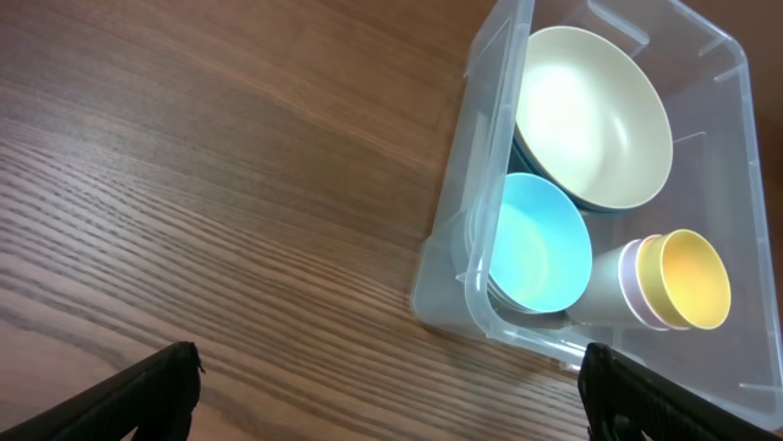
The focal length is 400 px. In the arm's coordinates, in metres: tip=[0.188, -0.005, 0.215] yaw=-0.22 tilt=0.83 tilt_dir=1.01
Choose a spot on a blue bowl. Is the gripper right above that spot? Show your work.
Blue bowl: pixel (542, 251)
Going straight down, the gripper lands at: (283, 353)
Error right in the picture ≈ 0.225 m
Error up in the picture ≈ 0.093 m
Picture right, in the arm's axes = (cos(yaw), sin(yaw)) = (cos(-0.22), sin(-0.22)) = (0.976, -0.218)
Picture up, in the arm's axes = (-sin(yaw), cos(yaw)) = (0.218, 0.976)
Move = error right × picture right + error up × picture up = 0.225 × (0.976, -0.218) + 0.093 × (0.218, 0.976) = (0.240, 0.042) m
New position = tip + move = (0.188, -0.005) + (0.240, 0.042) = (0.428, 0.037) m
Length of the move = √(0.240² + 0.042²) = 0.244 m
Lined up (within 0.02 m)? 0.244 ≥ 0.02, so no
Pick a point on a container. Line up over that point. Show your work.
Container: pixel (722, 360)
Going straight down, the gripper lands at: (283, 353)
Error right in the picture ≈ 0.344 m
Error up in the picture ≈ -0.003 m
Picture right, in the arm's axes = (cos(yaw), sin(yaw)) = (cos(-0.22), sin(-0.22)) = (0.976, -0.218)
Picture up, in the arm's axes = (-sin(yaw), cos(yaw)) = (0.218, 0.976)
Move = error right × picture right + error up × picture up = 0.344 × (0.976, -0.218) + (-0.003) × (0.218, 0.976) = (0.335, -0.078) m
New position = tip + move = (0.188, -0.005) + (0.335, -0.078) = (0.523, -0.083) m
Length of the move = √(0.335² + (-0.078)²) = 0.344 m
Lined up to begin with (within 0.02 m)? 0.344 ≥ 0.02, so no
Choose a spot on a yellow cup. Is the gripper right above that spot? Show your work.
Yellow cup: pixel (683, 277)
Going straight down, the gripper lands at: (283, 353)
Error right in the picture ≈ 0.291 m
Error up in the picture ≈ 0.060 m
Picture right, in the arm's axes = (cos(yaw), sin(yaw)) = (cos(-0.22), sin(-0.22)) = (0.976, -0.218)
Picture up, in the arm's axes = (-sin(yaw), cos(yaw)) = (0.218, 0.976)
Move = error right × picture right + error up × picture up = 0.291 × (0.976, -0.218) + 0.060 × (0.218, 0.976) = (0.297, -0.005) m
New position = tip + move = (0.188, -0.005) + (0.297, -0.005) = (0.485, -0.010) m
Length of the move = √(0.297² + (-0.005)²) = 0.297 m
Lined up (within 0.02 m)? 0.297 ≥ 0.02, so no
